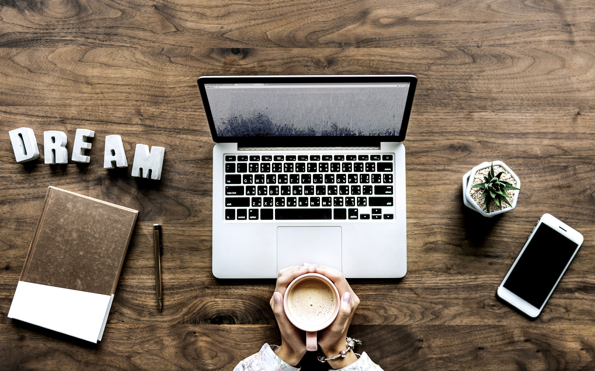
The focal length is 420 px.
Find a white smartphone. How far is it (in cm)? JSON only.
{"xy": [540, 265], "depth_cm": 66.9}
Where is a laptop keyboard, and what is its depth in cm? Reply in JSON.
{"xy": [309, 187], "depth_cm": 66.2}
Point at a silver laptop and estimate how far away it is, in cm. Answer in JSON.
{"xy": [308, 173], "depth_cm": 66.4}
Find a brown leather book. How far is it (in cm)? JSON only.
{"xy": [74, 264], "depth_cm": 68.0}
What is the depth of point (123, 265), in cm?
69.0
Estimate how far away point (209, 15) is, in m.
0.708
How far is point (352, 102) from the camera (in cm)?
61.0
